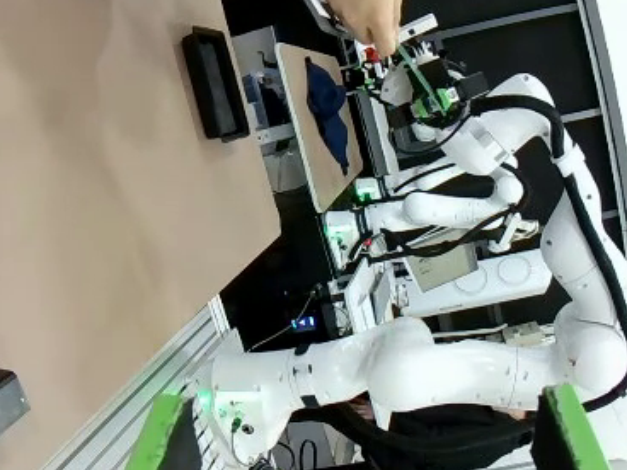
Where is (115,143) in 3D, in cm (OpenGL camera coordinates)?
(-23.0, 10.4, -68.5)

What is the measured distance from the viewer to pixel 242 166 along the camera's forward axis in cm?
107.2

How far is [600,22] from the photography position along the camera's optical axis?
4.020 metres

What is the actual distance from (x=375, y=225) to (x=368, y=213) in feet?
0.158

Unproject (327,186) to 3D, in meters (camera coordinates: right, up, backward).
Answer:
(0.050, 0.173, -2.203)

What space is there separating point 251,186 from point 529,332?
3964 millimetres

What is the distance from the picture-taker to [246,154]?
3.610 feet

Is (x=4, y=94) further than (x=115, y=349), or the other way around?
(x=115, y=349)

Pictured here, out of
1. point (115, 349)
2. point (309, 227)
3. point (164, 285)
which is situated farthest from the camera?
point (309, 227)

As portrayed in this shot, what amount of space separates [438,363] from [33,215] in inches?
26.70

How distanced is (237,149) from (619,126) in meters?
4.051

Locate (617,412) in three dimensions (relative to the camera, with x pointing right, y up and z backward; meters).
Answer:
(2.040, -1.222, -3.714)

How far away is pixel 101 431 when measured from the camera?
0.769m

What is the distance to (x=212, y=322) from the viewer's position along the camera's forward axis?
1118 millimetres

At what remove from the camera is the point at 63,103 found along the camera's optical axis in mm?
594

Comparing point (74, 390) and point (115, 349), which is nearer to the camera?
point (74, 390)

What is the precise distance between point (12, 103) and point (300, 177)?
6.101 ft

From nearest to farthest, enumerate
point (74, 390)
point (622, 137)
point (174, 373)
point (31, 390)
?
point (31, 390), point (74, 390), point (174, 373), point (622, 137)

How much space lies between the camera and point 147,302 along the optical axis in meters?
0.681

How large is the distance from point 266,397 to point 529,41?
13.666 feet

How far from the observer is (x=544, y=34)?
4352mm

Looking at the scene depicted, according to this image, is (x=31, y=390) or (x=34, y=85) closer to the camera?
(x=31, y=390)

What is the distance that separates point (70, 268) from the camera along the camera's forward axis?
1.830 feet
